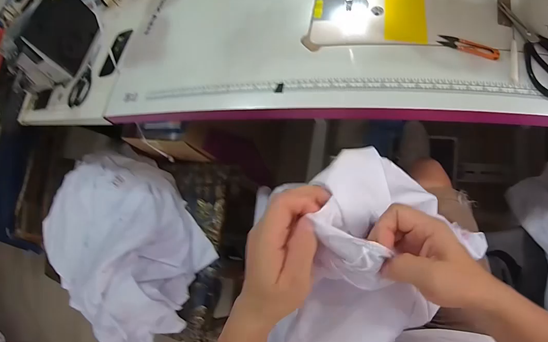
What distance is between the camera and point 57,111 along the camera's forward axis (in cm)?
77.7

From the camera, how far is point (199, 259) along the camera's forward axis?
781mm

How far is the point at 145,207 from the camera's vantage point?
2.581ft

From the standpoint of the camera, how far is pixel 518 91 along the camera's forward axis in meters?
0.348

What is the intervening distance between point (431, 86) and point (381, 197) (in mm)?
205

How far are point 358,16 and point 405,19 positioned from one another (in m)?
0.081

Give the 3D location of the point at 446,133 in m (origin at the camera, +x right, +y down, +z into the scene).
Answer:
(0.577, -0.123, 0.951)

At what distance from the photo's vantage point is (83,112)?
71.3 cm

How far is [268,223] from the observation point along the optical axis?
28.1 centimetres

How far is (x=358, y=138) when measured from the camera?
1.152m

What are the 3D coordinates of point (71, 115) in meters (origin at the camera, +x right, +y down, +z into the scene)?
(-0.573, -0.139, 0.741)

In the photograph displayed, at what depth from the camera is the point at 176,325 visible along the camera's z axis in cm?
74.0

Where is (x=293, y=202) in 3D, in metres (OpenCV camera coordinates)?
(0.017, 0.028, 0.286)

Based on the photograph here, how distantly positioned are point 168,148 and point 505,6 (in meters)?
0.838

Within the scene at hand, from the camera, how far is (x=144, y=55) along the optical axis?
65.9 cm
